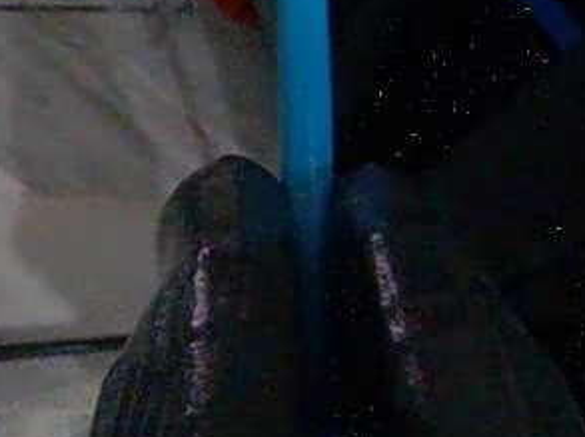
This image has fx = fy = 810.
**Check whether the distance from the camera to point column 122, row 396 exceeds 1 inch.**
Yes

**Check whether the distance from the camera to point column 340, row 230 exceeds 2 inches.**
Yes

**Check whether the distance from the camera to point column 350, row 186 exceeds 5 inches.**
No

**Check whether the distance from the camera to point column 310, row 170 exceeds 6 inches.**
No

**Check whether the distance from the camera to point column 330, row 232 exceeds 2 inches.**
Yes

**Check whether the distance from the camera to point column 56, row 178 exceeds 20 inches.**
Yes

